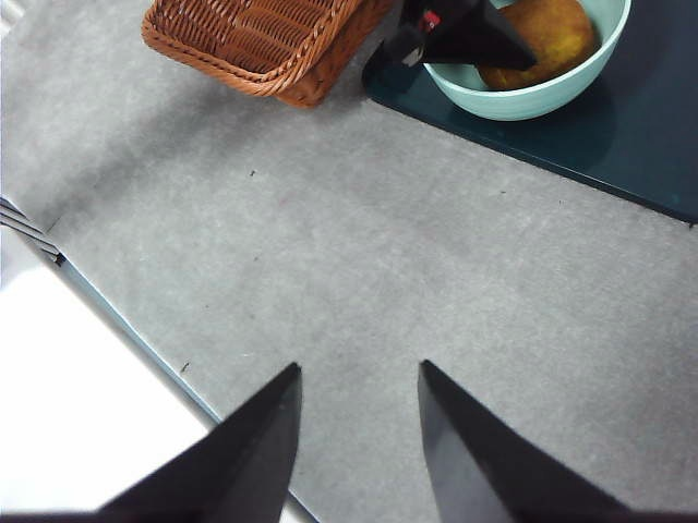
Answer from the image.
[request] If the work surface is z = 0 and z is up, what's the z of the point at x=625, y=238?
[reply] Its height is 0.0 cm.
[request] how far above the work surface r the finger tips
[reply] The tips are 17.1 cm up.
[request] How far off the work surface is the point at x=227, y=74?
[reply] Its height is 6.3 cm.
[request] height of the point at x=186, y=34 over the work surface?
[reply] Its height is 3.1 cm.
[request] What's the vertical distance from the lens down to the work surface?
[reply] The camera is at 28.9 cm.
